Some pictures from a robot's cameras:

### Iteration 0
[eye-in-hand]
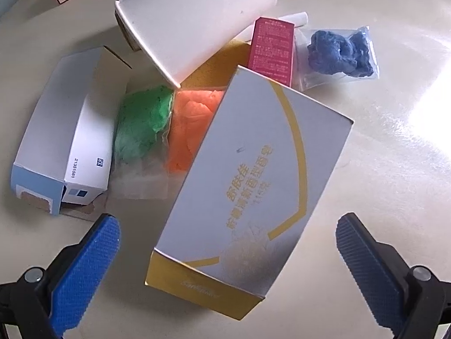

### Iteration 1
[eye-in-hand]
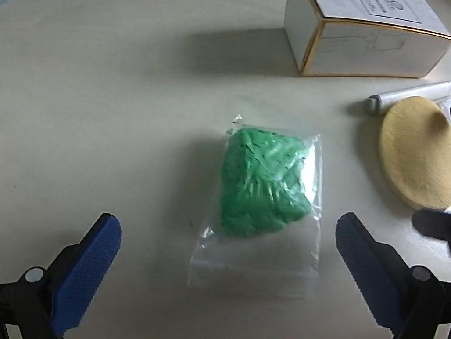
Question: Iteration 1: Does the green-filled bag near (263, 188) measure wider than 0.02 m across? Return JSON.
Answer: {"estimate": true}

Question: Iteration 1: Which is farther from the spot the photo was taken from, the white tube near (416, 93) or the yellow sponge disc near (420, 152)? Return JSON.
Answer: {"estimate": "white tube"}

